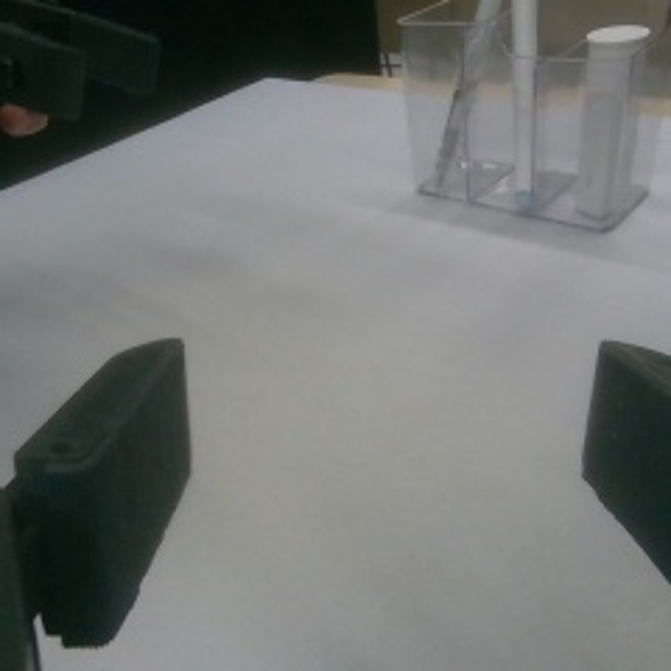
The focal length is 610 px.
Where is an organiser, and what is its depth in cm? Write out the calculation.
Pixel: (532, 76)
Edges: (409, 114), (658, 114)
Size in the image = 658 − 409 = 249 px
Physical size ≈ 13.0 cm
Distance = focal length × physical size / size in the image = 610 × 13.0 / 249 = 31.8 cm
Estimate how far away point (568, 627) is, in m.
0.162
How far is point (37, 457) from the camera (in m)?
0.068
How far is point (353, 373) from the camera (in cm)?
26.0
